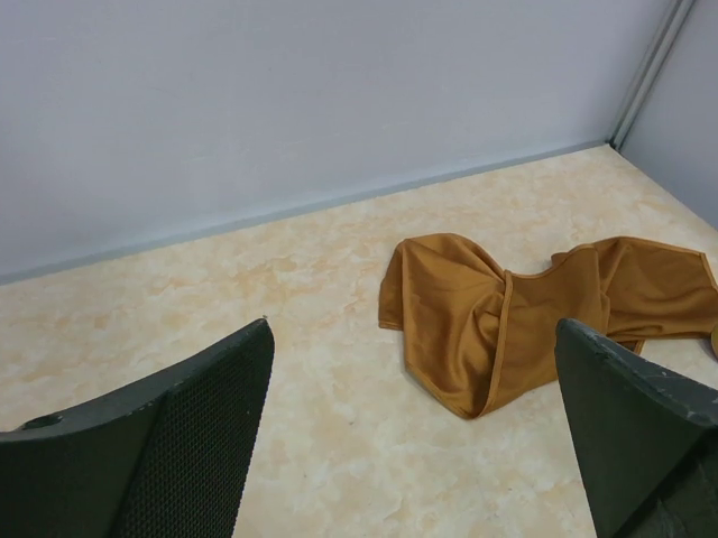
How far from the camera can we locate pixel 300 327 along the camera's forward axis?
1.796 feet

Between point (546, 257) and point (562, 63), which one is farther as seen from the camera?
point (562, 63)

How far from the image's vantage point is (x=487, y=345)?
51.6cm

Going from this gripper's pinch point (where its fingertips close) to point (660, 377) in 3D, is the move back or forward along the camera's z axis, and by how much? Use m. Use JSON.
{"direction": "back", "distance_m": 0.058}

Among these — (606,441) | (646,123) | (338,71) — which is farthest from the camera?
(646,123)

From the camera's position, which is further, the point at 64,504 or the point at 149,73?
the point at 149,73

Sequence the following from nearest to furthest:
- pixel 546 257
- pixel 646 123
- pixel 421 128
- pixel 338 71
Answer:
pixel 338 71 → pixel 546 257 → pixel 421 128 → pixel 646 123

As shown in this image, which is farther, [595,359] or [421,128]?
[421,128]

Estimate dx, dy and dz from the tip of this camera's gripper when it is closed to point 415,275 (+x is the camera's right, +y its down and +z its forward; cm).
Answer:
(5.2, -1.2, 43.7)

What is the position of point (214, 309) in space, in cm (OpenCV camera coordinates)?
(-15.8, 4.6, 56.0)

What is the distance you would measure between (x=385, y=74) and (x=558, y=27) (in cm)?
27.7

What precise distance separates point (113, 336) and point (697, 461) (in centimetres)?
55.4

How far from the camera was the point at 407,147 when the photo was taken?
0.71 m

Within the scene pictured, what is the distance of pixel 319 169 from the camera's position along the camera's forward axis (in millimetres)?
673

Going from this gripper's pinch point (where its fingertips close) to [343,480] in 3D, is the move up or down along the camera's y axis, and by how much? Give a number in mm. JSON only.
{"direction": "down", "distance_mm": 169}

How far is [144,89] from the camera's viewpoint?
0.52m

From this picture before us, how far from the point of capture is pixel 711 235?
2.274ft

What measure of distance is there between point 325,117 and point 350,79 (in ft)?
0.18

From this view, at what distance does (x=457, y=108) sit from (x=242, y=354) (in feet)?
2.12

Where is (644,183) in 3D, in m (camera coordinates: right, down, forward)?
(0.488, -0.147, 0.777)

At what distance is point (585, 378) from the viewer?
116 millimetres

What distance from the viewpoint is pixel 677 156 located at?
0.79m

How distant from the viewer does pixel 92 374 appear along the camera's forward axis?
500mm

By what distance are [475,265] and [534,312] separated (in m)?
0.10

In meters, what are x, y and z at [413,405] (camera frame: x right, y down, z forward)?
(0.056, 0.138, 0.486)

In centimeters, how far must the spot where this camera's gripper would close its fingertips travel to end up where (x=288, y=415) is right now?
35.9

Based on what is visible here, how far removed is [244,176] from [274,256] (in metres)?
0.11
